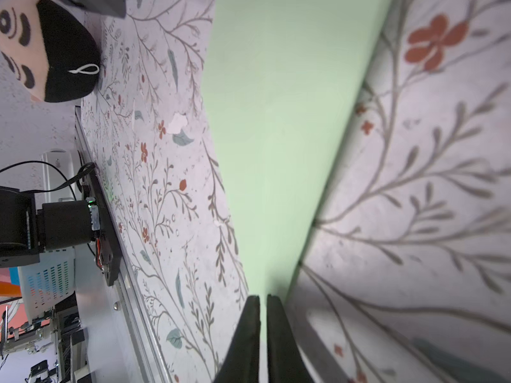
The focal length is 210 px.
Horizontal and vertical move so the jaws point at the green paper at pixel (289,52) (cm)? No need to be exact. Number only. Count left and down as positive. (-1, -9)
What forward distance along the tool axis separates the fingertips from the green paper (cm)? No need to be exact. Number only. 4
